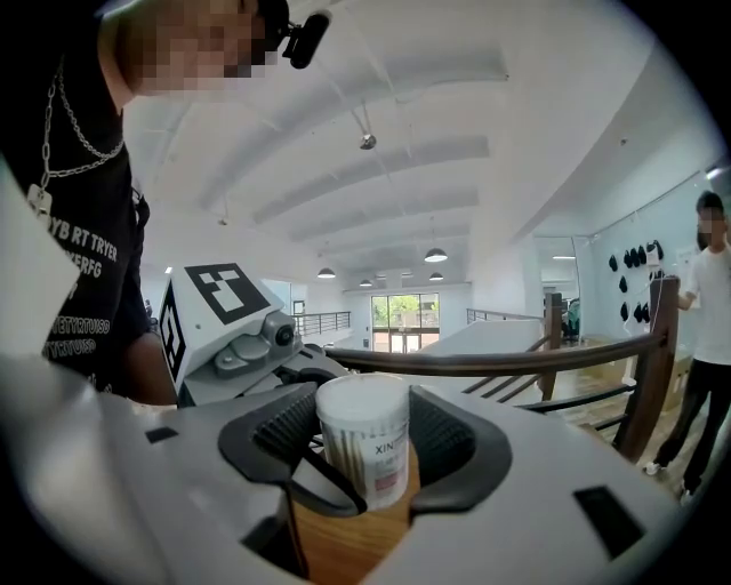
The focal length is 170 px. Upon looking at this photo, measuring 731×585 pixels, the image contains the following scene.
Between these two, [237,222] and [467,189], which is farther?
[237,222]

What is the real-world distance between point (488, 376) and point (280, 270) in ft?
19.327

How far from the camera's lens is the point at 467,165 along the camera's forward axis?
239.5cm

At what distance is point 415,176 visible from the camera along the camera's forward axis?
2868mm

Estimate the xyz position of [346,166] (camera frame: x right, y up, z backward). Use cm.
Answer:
(-34.2, 241.0, -264.1)

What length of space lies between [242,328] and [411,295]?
635.5cm

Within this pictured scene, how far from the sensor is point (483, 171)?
8.093 ft

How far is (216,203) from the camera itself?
9.192 ft

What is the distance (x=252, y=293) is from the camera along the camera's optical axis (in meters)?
0.127

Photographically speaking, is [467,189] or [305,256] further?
[305,256]

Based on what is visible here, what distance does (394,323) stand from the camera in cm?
634.9

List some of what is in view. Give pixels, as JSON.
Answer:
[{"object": "container", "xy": [366, 440]}]

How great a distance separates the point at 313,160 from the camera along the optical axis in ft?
7.937

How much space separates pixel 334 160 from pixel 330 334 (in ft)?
18.184

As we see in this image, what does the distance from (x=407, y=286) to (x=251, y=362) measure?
631.5cm

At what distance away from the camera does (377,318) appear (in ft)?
21.316

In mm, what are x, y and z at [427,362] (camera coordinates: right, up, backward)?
(233, -235, -607)

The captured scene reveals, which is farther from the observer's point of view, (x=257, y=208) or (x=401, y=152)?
(x=257, y=208)
